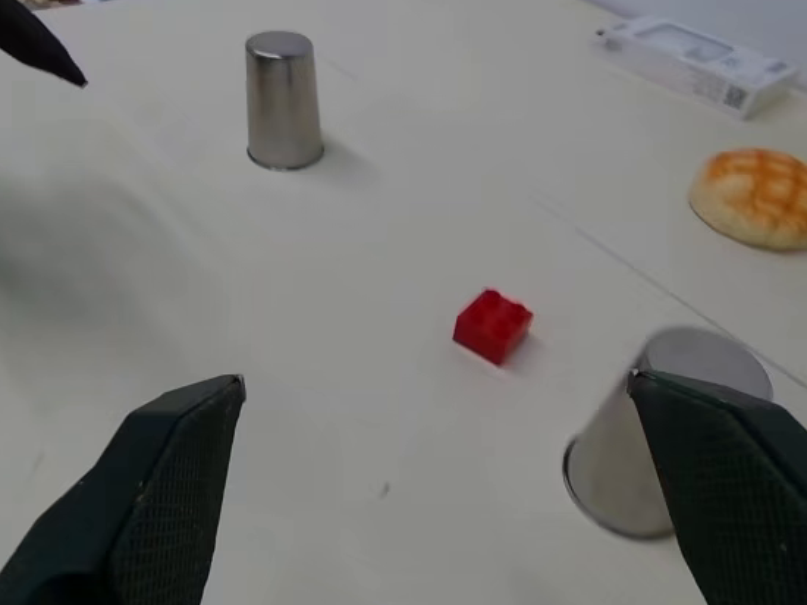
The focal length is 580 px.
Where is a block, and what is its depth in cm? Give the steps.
Pixel: (493, 325)
Endpoints: (465, 310), (520, 341)
Apparent span = √((520 − 465)² + (341 − 310)²) = 63 px
Actual span ≈ 3.3 cm
Depth = focal length × actual span ÷ apparent span = 580 × 3.3 ÷ 63 = 30.4 cm
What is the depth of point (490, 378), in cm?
30.2
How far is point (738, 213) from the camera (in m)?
0.381
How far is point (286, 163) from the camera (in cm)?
41.8
